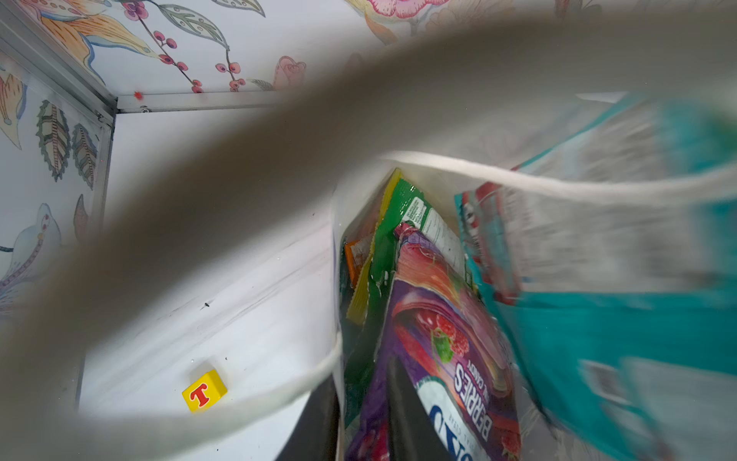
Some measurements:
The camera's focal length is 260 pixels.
Taken left-right from the claw, the purple pouch at column 450, row 339 is located five centimetres to the right.
To grasp the green pouch at column 395, row 220, the jaws have to slide right.
Along the tool axis, the green pouch at column 395, row 220 sits beyond the tool tip by thirteen centimetres.
